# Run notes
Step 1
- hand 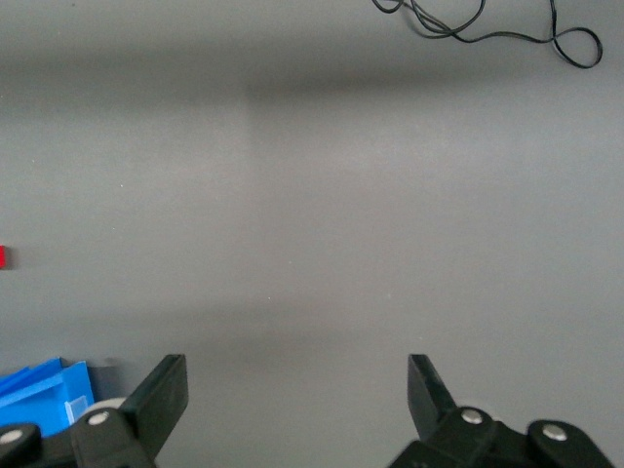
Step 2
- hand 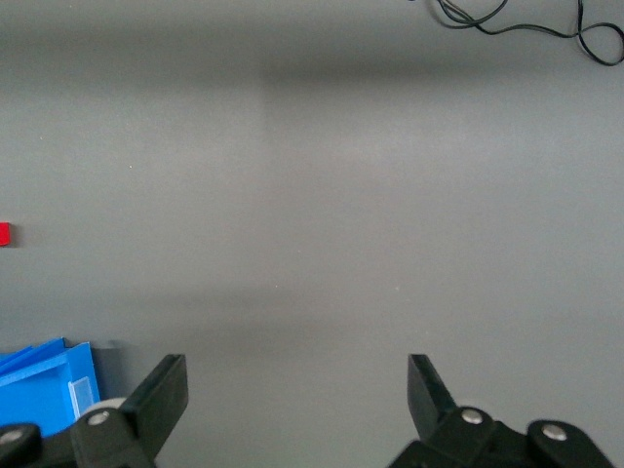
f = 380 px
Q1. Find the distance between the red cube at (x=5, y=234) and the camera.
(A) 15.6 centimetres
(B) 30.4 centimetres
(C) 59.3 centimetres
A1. (C) 59.3 centimetres

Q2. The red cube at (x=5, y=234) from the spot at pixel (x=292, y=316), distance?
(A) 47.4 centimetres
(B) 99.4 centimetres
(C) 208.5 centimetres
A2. (A) 47.4 centimetres

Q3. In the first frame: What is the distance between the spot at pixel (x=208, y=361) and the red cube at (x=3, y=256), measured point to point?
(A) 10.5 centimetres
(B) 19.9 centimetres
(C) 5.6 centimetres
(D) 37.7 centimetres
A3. (D) 37.7 centimetres

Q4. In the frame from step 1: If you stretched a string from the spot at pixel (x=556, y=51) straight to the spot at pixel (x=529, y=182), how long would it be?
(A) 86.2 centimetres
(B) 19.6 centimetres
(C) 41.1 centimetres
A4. (B) 19.6 centimetres

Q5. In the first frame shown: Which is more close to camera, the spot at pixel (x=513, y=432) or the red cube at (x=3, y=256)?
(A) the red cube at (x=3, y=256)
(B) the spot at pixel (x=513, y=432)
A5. (B) the spot at pixel (x=513, y=432)

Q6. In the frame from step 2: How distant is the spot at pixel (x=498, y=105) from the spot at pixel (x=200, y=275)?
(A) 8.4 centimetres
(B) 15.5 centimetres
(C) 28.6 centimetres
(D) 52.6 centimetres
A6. (D) 52.6 centimetres

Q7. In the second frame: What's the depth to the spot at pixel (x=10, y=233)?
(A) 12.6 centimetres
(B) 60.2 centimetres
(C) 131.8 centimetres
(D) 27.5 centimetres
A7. (B) 60.2 centimetres

